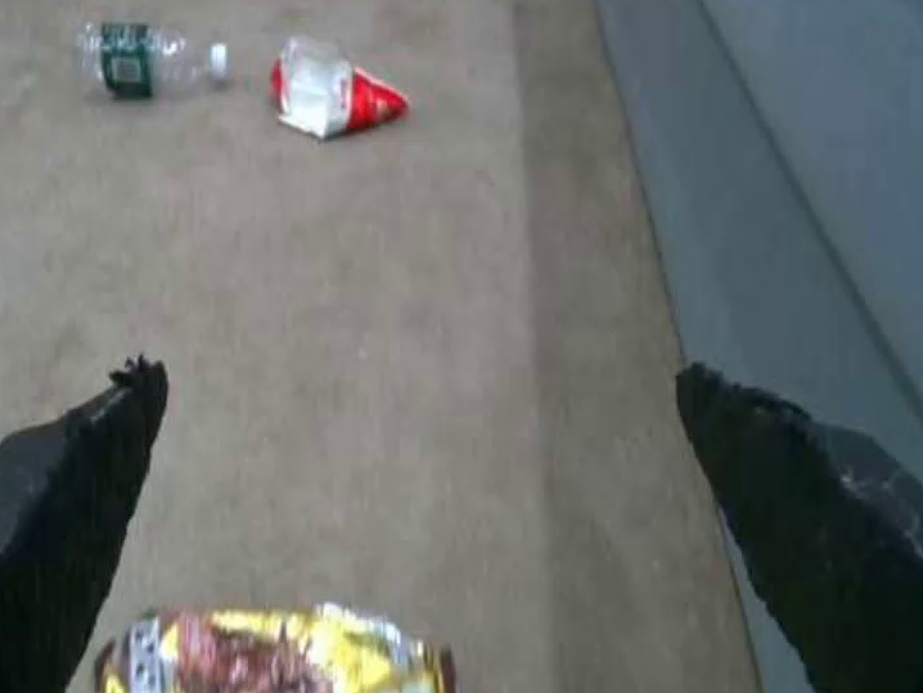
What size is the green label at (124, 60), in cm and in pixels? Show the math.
True size ≈ 5.5 cm
Edges: (102, 60), (151, 60)
Size in pixels = 151 - 102 = 49 px
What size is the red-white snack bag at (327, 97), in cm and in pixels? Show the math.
True size ≈ 12.5 cm
Edges: (276, 61), (369, 126)
Size in pixels = sqrt((369 - 276)^2 + (126 - 61)^2) = 113 px
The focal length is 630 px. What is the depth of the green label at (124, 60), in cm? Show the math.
Distance = focal length * true size / size in pixels = 630 * 5.5 / 49 = 70.7 cm
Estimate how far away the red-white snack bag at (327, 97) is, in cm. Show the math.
Distance = focal length * true size / size in pixels = 630 * 12.5 / 113 = 69.7 cm
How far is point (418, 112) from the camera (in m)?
0.750
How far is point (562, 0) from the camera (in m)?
0.968
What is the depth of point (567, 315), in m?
0.541
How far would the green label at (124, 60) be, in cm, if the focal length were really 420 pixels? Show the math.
Distance = focal length * true size / size in pixels = 420 * 5.5 / 49 = 47.1 cm
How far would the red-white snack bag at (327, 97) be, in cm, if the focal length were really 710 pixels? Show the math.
Distance = focal length * true size / size in pixels = 710 * 12.5 / 113 = 78.5 cm
